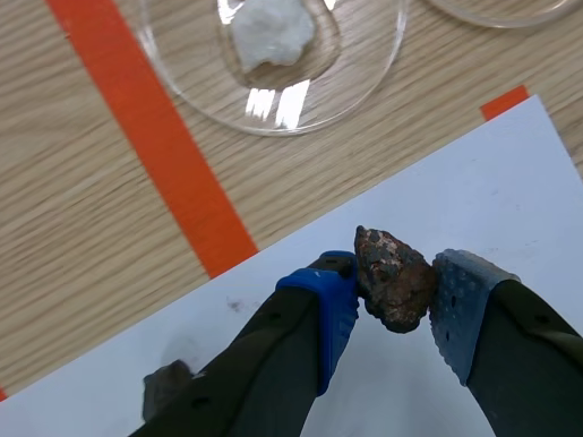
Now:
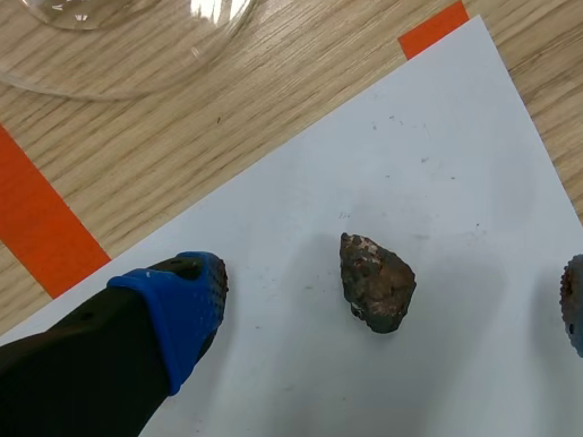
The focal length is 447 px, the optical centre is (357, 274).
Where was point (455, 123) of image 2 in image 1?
[519, 167]
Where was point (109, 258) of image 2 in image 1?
[257, 250]
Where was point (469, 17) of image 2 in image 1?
[529, 95]
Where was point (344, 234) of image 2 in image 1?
moved
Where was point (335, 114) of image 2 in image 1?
[434, 155]
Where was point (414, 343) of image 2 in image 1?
hidden
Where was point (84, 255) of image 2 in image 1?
[239, 246]
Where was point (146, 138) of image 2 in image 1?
[298, 164]
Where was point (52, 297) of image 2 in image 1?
[210, 277]
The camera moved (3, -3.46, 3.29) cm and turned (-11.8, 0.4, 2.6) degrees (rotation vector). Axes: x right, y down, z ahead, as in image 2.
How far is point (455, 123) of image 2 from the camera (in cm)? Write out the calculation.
Match in image 1: (519, 167)
Lens distortion: small
With the camera's turn undone = (519, 167) rotated by (11.8, -0.4, -2.6) degrees = (520, 56)
Shift in y = 56 - 123 = -67 px
Pixels from centre = 56 - 274 = -218 px
Depth = (focal length · move down - pixels from centre · move ahead) / shift = (447 · (-3.46) - (-218) · 3.29) / (-67) = (-1546.62 - (-717.22)) / (-67) = -829.4 / (-67) = 12.4 cm
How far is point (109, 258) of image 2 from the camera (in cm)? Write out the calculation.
Match in image 1: (257, 250)
Lens distortion: small
With the camera's turn undone = (257, 250) rotated by (11.8, -0.4, -2.6) degrees = (247, 160)
Shift in x = 247 - 109 = 138 px
Pixels from centre = 247 - 357 = -110 px
Depth = (focal length · move right - pixels from centre · move ahead) / shift = (447 · 3 - (-110) · 3.29) / 138 = (1341 - (-361.9)) / 138 = 1702.9 / 138 = 12.3 cm
